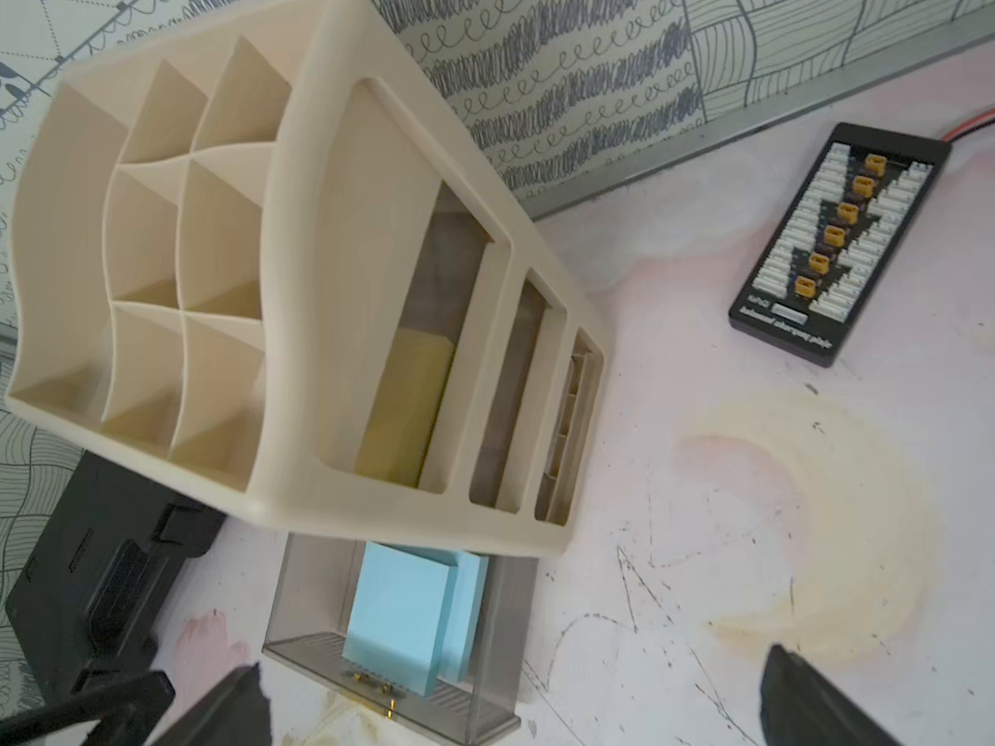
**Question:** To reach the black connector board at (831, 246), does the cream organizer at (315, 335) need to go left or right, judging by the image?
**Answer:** right

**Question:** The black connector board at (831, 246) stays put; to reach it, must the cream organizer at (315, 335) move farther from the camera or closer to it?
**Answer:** farther

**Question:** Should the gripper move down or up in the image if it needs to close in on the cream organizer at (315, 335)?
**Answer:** up

